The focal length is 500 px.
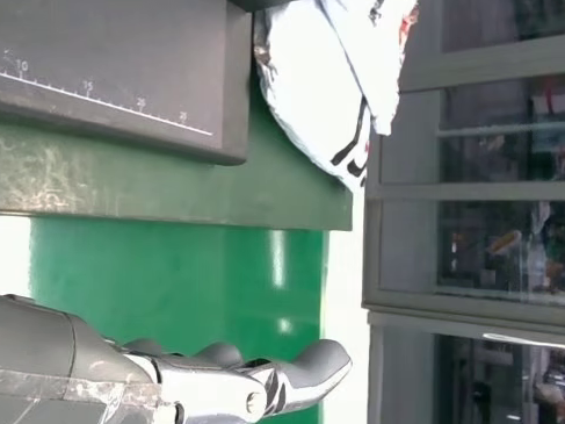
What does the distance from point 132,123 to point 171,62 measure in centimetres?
6.6

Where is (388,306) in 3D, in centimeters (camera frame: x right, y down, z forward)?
(49.4, 45.0, 245.1)

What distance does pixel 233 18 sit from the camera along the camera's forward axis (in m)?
0.463

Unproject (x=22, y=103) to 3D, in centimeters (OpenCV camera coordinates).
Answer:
(-15.6, -6.5, 28.5)

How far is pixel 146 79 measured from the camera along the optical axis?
37.0cm

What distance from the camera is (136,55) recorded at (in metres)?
0.361

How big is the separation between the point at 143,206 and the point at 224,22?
18.1cm

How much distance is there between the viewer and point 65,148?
346mm

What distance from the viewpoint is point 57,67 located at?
30.4 centimetres

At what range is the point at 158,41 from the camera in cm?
38.0

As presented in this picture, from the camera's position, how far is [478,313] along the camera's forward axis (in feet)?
7.496

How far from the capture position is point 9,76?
276mm

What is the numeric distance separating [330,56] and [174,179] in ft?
0.802

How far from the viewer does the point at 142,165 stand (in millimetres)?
411

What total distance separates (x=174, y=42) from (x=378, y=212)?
2.063 m

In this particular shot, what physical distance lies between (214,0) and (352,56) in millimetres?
206

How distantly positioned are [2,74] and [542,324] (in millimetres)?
2311

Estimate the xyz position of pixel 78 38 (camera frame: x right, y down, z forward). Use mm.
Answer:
(-134, -114, 317)
